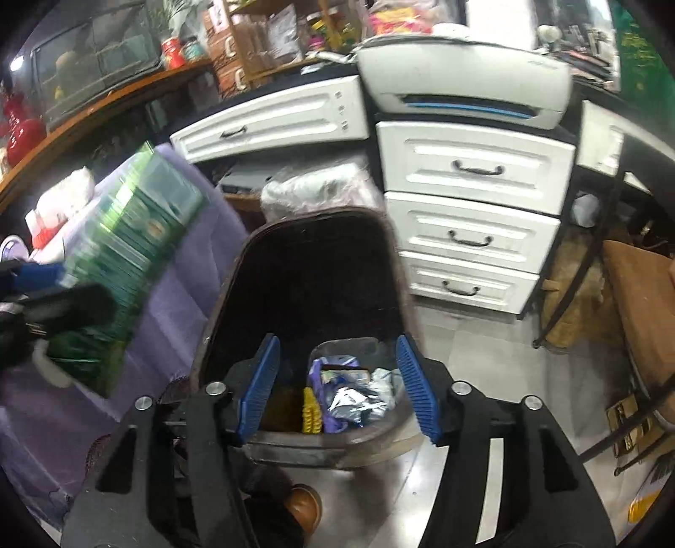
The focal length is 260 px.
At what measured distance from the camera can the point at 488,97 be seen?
31.9 cm

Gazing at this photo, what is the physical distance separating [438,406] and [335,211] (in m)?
0.32

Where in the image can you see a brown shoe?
[304,506]

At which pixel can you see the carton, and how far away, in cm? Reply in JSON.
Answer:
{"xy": [131, 261], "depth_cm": 18.0}

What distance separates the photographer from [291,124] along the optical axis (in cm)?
56.0

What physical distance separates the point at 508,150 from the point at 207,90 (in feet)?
4.65

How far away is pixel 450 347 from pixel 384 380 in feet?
1.26

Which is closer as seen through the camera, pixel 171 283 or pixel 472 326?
pixel 171 283

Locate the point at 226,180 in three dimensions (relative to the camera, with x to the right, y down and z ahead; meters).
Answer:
(-0.447, -0.370, 0.927)

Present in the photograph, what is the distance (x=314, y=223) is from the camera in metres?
0.37

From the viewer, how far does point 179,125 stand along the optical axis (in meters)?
0.72

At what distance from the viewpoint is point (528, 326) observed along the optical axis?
683 mm

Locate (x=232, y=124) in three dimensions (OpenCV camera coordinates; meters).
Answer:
(-0.307, -0.431, 0.619)

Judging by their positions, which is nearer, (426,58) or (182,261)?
(182,261)

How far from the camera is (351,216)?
13.91 inches

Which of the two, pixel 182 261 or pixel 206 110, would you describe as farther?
pixel 206 110

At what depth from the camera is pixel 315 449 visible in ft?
0.48

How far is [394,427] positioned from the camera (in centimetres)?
14.8

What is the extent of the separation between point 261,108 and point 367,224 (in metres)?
0.48

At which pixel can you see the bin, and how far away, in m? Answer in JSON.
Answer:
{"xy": [295, 443], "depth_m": 0.150}
